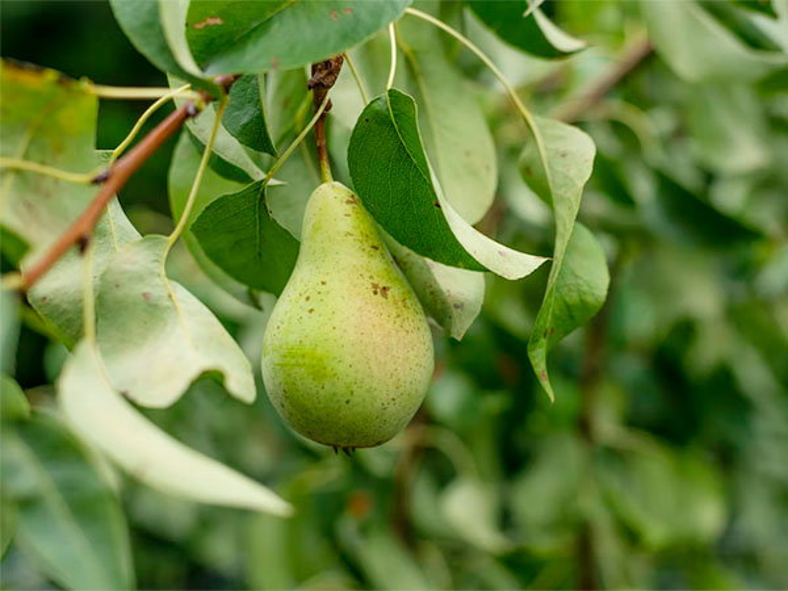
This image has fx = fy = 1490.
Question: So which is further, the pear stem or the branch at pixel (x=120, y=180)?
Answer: pear stem

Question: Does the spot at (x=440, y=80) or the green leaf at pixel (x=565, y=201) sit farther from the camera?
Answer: spot at (x=440, y=80)

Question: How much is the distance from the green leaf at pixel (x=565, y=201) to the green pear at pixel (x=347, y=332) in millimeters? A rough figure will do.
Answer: 104

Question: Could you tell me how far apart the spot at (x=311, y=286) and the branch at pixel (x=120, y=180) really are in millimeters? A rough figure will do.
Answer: 90

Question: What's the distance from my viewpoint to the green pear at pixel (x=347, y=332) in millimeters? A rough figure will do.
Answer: 519

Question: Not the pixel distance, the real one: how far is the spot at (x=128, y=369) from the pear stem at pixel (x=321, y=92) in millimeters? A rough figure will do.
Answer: 135

